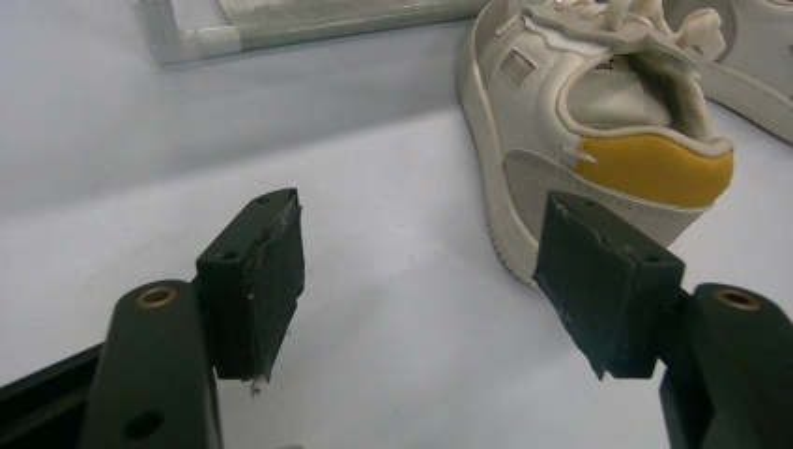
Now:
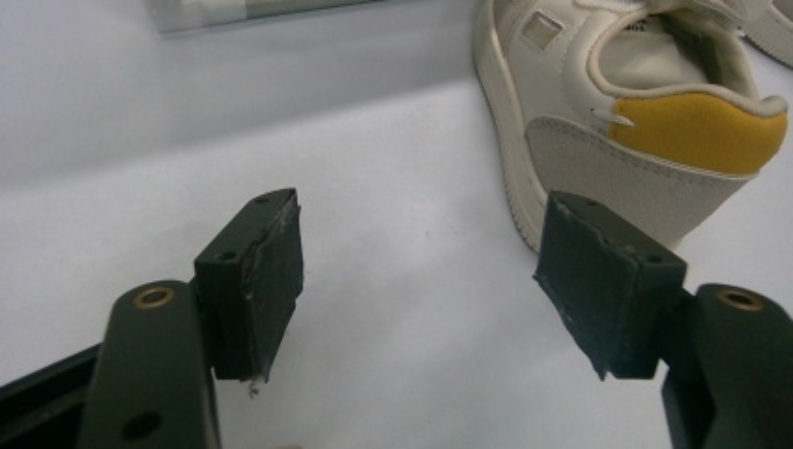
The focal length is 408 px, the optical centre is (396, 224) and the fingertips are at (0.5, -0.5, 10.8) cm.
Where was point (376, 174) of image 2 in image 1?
[363, 201]
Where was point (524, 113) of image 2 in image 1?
[502, 144]
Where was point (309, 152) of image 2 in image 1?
[299, 180]
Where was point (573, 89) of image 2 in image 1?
[543, 126]
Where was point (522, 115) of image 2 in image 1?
[500, 146]
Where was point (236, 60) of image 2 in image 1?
[231, 91]
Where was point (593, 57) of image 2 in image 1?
[562, 97]
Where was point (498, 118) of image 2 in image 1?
[479, 147]
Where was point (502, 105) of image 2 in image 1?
[482, 135]
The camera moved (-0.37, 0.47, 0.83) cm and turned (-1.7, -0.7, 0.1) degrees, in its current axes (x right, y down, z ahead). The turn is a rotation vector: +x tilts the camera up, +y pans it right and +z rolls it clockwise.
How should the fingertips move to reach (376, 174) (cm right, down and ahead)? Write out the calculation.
Match in image 1: (363, 201)
Lens distortion: small
Without the rotation = (363, 201) rotated by (1.7, 0.7, -0.1) degrees = (368, 189)
Disparity in y = 189 - 174 = 15 px
Pixels from centre = 189 - 224 = -35 px
Depth = (focal length · move down - pixels from centre · move ahead) / disparity = (408 · 0.47 - (-35) · 0.83) / 15 = (191.76 - (-29.05)) / 15 = 220.81 / 15 = 14.7 cm
Right of the camera = (x - centre x) · depth / focal length = (376 - 396) · 14.7 / 408 = -0.7 cm
Down from the camera = (y - centre y) · depth / focal length = (174 - 224) · 14.7 / 408 = -1.8 cm
From the fingertips = (right, down, depth) - fingertips = (-0.7, -1.8, 14.7) - (0.5, -0.5, 10.8) = (-1.2, -1.3, 3.9) cm
Between the fingers? no
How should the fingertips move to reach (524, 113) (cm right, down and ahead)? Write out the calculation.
Match in image 1: (502, 144)
Lens distortion: small
Without the rotation = (502, 144) rotated by (1.7, 0.7, -0.1) degrees = (508, 131)
Disparity in y = 131 - 113 = 18 px
Pixels from centre = 131 - 224 = -93 px
Depth = (focal length · move down - pixels from centre · move ahead) / disparity = (408 · 0.47 - (-93) · 0.83) / 18 = (191.76 - (-77.19)) / 18 = 268.95 / 18 = 14.9 cm
Right of the camera = (x - centre x) · depth / focal length = (524 - 396) · 14.9 / 408 = 4.7 cm
Down from the camera = (y - centre y) · depth / focal length = (113 - 224) · 14.9 / 408 = -4.1 cm
From the fingertips = (right, down, depth) - fingertips = (4.7, -4.1, 14.9) - (0.5, -0.5, 10.8) = (4.2, -3.6, 4.1) cm
Between the fingers? no
